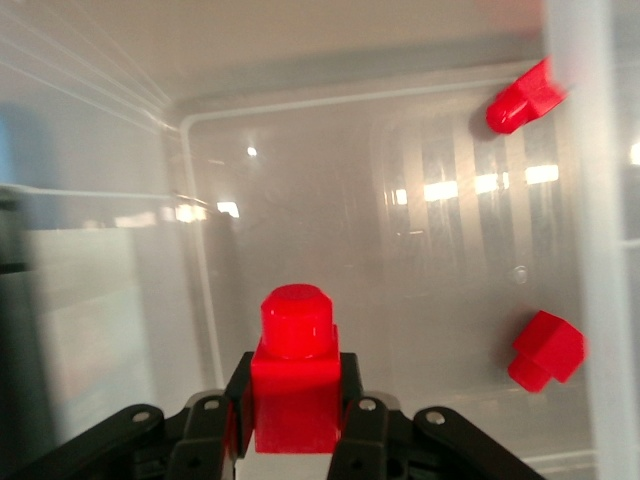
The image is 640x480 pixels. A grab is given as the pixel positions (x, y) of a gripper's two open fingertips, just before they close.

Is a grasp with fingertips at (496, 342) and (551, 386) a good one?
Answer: Yes

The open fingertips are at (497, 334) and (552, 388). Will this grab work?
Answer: Yes

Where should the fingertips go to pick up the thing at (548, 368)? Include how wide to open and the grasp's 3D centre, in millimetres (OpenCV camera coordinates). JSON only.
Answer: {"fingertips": [[503, 384], [569, 318]], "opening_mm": 73, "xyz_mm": [167, 84, 301]}

